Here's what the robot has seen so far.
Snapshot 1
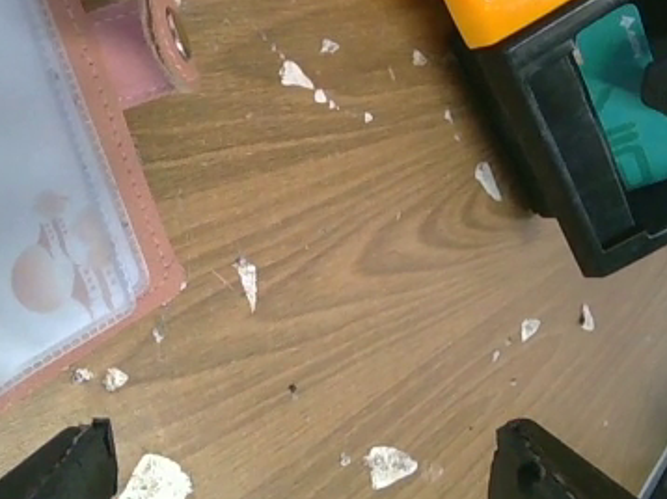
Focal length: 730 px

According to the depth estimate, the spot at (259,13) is 19.1 centimeters from the camera.
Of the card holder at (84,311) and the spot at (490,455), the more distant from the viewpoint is the spot at (490,455).
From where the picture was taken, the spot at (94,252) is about 14.1 centimeters away.
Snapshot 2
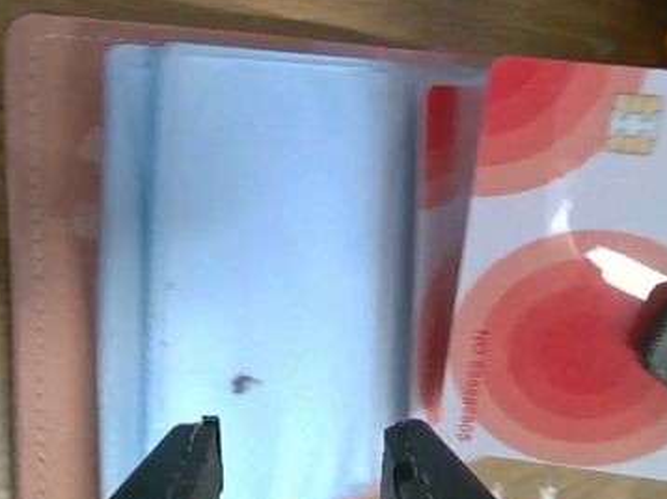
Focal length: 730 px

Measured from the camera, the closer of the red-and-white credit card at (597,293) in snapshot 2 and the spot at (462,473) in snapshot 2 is the spot at (462,473) in snapshot 2.
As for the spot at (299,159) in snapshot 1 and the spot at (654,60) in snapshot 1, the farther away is the spot at (654,60) in snapshot 1.
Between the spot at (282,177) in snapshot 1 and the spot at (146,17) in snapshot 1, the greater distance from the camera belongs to the spot at (282,177) in snapshot 1.
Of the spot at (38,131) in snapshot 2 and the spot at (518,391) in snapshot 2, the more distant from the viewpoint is the spot at (518,391) in snapshot 2.
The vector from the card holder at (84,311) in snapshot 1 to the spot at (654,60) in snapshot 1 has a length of 20.3 centimeters.
